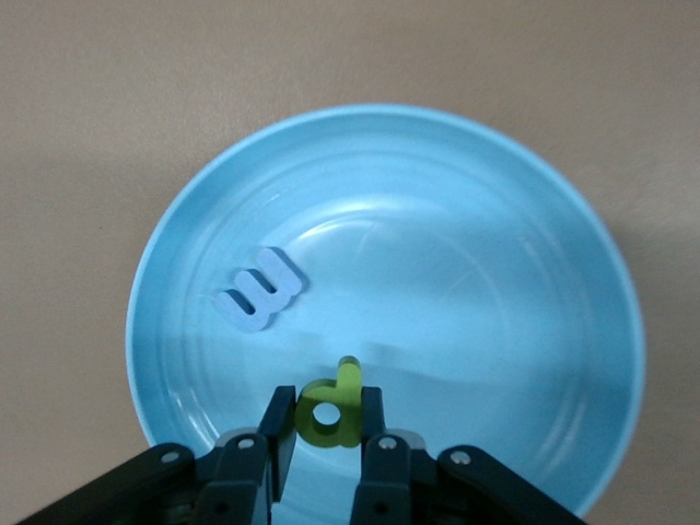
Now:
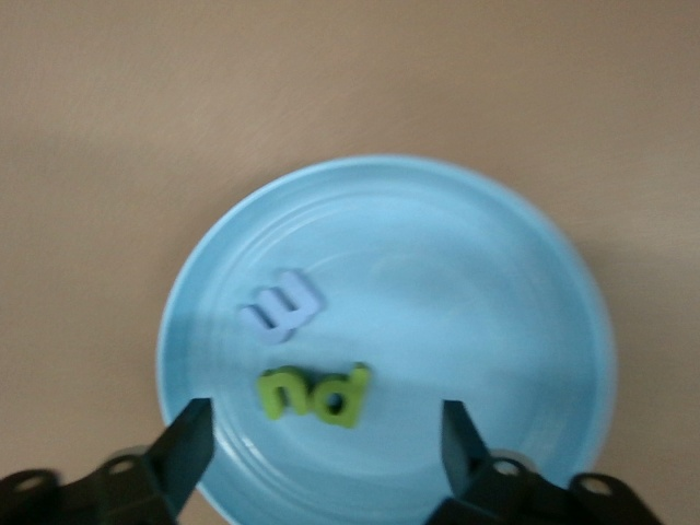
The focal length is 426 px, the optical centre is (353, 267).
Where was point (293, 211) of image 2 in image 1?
[267, 180]
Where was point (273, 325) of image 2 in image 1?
[254, 309]
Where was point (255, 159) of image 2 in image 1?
[225, 125]
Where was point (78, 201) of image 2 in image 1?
[42, 183]
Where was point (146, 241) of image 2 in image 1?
[115, 223]
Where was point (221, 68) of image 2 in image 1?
[183, 25]
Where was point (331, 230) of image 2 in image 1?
[311, 200]
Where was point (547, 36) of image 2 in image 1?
out of view
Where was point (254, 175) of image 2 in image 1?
[225, 143]
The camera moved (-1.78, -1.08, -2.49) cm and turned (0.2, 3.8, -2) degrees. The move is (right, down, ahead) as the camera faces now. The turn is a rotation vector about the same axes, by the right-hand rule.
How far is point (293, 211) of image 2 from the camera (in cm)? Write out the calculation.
Same point in image 1: (267, 180)
Lens distortion: small
With the camera's turn undone = (267, 180) rotated by (-0.2, -3.8, 2) degrees = (240, 177)
Shift in x = 240 - 293 = -53 px
Pixels from centre = 240 - 353 = -113 px
Depth = (focal length * move right - pixels from centre * move ahead) / shift = (426 * (-1.78) - (-113) * (-2.49)) / (-53) = (-758.28 - 281.37) / (-53) = -1039.65 / (-53) = 19.6 cm
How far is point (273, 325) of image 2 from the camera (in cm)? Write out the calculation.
Same point in image 1: (254, 309)
Lens distortion: small
With the camera's turn undone = (254, 309) rotated by (-0.2, -3.8, 2) degrees = (222, 307)
Shift in x = 222 - 273 = -51 px
Pixels from centre = 222 - 353 = -131 px
Depth = (focal length * move right - pixels from centre * move ahead) / shift = (426 * (-1.78) - (-131) * (-2.49)) / (-51) = (-758.28 - 326.19) / (-51) = -1084.47 / (-51) = 21.3 cm
